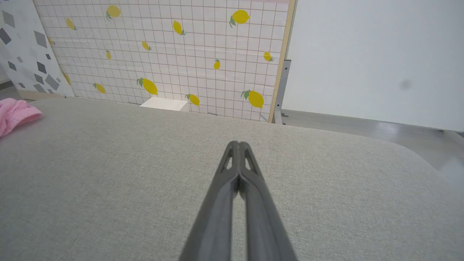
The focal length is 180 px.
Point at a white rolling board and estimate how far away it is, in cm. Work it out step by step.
Location: (157, 102)
Endpoints: (145, 101), (188, 106)
Size in the image = √((188 − 145)² + (106 − 101)²) = 43 px
Physical size ≈ 23.9 cm
Depth = focal length × physical size / size in the image = 180 × 23.9 / 43 = 100.0 cm
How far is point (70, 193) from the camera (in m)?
0.241
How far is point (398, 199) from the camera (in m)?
0.263
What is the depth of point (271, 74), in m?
0.830
